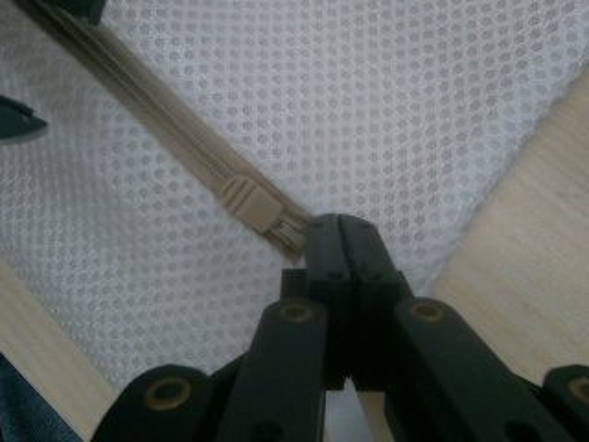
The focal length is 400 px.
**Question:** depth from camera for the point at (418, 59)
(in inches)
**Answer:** It's 4.5 in away.

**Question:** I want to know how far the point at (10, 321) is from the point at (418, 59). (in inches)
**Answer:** I get 5.7 in.

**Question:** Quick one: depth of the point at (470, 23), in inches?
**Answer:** It's roughly 4.4 in from the lens.

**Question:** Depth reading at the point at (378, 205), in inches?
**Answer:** Maybe 4.4 in.

